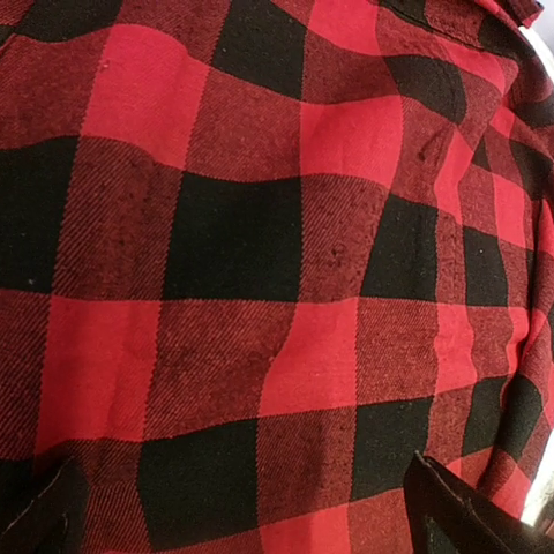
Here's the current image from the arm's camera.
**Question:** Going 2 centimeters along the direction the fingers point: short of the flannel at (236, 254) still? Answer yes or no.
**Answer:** Yes.

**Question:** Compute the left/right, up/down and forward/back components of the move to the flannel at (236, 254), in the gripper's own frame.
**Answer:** Left 0.3 centimeters / up 4.7 centimeters / forward 4.6 centimeters.

